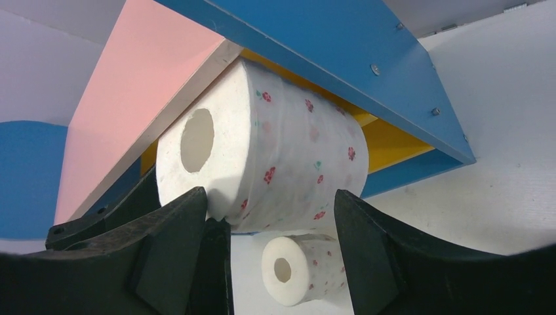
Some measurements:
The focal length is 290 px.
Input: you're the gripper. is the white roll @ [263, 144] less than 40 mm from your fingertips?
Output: Yes
